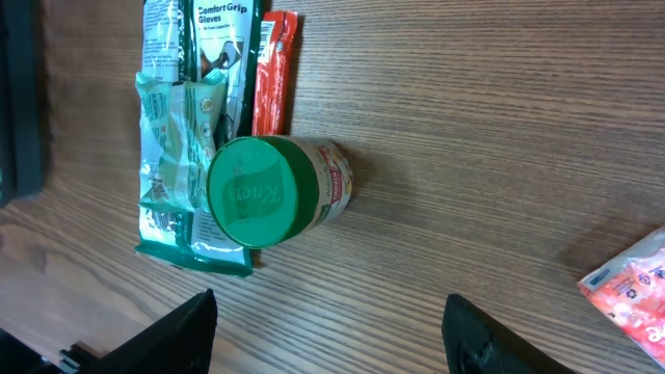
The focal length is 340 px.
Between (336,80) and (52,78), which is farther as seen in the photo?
(52,78)

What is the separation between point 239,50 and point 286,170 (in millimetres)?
141

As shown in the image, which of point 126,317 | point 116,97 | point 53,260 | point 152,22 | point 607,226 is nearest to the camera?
point 607,226

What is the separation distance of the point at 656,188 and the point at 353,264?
0.188m

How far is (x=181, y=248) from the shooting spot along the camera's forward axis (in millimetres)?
324

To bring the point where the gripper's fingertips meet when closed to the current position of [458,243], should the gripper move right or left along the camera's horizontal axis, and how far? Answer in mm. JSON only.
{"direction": "right", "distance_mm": 88}

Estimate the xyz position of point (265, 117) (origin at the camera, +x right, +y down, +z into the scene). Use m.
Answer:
(-0.051, -0.055, 0.270)

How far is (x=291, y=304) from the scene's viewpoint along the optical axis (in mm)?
294

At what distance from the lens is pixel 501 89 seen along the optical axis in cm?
20.7

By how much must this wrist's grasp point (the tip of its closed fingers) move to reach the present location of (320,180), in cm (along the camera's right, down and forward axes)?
(-0.5, -3.8, 10.6)

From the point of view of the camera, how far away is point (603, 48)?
18.3 centimetres

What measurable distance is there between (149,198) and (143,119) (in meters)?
0.084

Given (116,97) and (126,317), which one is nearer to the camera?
(116,97)

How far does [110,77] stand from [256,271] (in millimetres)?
264

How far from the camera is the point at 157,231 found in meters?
0.332

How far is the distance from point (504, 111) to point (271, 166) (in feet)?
0.479

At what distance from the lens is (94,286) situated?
424 mm

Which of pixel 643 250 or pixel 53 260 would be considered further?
pixel 53 260

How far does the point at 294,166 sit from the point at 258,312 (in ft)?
0.612

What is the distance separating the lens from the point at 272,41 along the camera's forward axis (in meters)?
0.258

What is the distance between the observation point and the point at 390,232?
24.8 cm

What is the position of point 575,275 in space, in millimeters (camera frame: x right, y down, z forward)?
(148, 54, 201)

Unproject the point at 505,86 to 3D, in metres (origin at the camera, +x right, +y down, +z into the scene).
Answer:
(0.108, -0.061, 0.205)

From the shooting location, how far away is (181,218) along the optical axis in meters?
0.318

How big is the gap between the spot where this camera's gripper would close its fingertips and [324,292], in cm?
19.1

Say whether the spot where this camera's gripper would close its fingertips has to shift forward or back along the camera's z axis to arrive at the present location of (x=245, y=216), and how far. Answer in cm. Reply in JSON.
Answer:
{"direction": "forward", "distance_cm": 10.3}

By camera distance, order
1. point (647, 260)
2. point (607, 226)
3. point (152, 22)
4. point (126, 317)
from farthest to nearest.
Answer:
point (126, 317)
point (152, 22)
point (607, 226)
point (647, 260)
